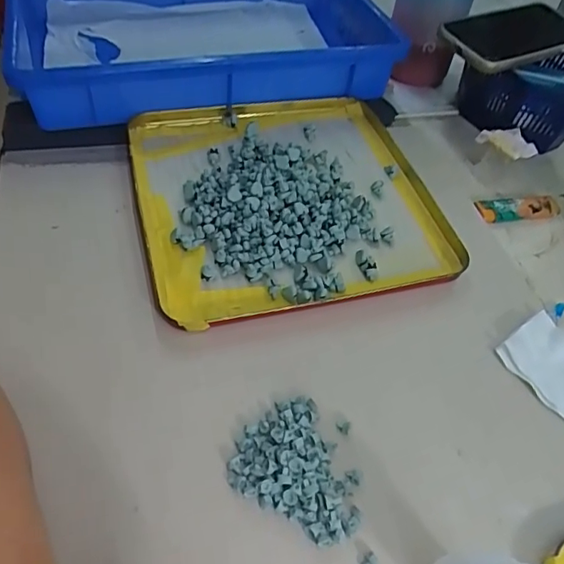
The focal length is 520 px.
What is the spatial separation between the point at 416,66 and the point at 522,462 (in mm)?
441

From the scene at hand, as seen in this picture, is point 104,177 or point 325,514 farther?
point 104,177

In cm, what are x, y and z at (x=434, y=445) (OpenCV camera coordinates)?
(9.5, 10.2, 32.0)

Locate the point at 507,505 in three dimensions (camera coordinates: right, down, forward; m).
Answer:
(0.131, 0.130, 0.300)

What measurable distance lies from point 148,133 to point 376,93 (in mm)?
241

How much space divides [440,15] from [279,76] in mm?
188

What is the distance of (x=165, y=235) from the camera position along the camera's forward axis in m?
0.401

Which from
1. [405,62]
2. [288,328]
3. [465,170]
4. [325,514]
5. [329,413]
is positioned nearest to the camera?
[325,514]

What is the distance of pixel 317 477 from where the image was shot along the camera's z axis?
29.0 centimetres

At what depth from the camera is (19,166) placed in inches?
17.72

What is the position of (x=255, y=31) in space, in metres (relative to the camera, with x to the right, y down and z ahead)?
(-0.039, -0.363, 0.745)

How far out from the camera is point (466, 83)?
56.7cm

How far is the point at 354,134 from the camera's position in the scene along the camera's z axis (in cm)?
51.0

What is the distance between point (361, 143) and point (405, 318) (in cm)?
20.3

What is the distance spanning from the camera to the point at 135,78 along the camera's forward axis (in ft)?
1.469

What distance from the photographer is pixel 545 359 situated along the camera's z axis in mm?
359

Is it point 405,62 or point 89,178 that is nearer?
point 89,178

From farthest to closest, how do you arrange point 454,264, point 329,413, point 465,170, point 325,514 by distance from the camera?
1. point 465,170
2. point 454,264
3. point 329,413
4. point 325,514

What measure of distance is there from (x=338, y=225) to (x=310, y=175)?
69 mm

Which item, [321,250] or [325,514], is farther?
[321,250]

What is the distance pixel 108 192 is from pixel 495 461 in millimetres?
356

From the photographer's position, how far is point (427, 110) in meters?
0.578

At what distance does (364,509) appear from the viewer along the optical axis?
11.35 inches
